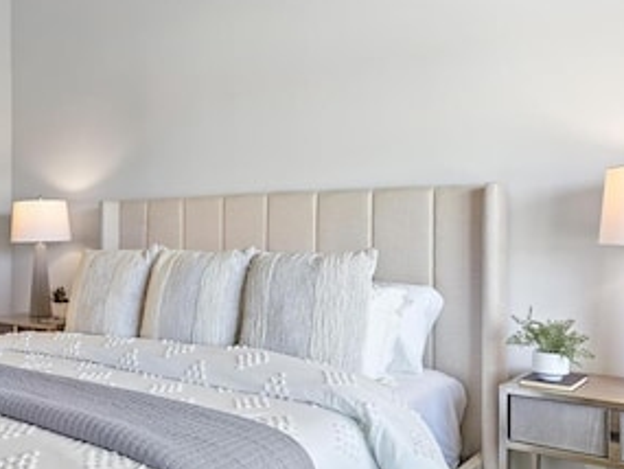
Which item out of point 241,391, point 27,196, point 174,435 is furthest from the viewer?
point 27,196

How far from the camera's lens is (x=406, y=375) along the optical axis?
2873 millimetres

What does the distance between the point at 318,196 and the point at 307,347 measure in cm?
94

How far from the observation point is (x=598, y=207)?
300 centimetres

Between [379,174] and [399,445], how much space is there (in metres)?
1.50

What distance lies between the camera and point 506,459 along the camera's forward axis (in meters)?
2.68

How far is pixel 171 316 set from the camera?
2920mm

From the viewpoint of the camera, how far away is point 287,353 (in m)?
2.66

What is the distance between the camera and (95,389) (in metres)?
2.12

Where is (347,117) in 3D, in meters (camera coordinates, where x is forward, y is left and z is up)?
(3.42, -0.14, 0.55)

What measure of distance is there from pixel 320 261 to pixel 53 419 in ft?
4.45

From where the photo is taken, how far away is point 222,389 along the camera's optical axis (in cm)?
237

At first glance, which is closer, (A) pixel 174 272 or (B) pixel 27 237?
(A) pixel 174 272

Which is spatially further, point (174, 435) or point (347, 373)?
point (347, 373)

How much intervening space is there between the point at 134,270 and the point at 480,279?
1477 millimetres

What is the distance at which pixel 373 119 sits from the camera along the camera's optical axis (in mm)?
3371

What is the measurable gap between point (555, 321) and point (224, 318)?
4.25 ft

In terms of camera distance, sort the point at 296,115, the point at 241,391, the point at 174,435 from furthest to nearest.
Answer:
the point at 296,115, the point at 241,391, the point at 174,435

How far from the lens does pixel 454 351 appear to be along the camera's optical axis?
121 inches

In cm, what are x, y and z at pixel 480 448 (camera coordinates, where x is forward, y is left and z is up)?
(297, -63, -83)

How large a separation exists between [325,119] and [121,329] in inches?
54.3

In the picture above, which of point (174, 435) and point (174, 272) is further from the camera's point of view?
point (174, 272)

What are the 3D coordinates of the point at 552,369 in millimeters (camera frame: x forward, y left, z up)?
(2757, -820, -476)
